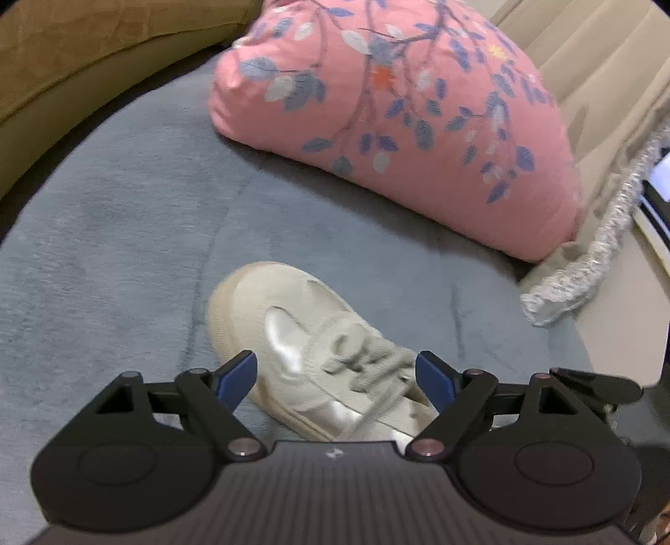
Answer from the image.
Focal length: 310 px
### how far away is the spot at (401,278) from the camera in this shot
36.4 cm

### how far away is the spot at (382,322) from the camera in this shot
30.6 cm

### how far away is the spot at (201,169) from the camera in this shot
27.4 cm

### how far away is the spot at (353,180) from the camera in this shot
37.8 cm

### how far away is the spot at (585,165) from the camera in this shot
45.9 cm

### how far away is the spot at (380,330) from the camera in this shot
29.9 cm

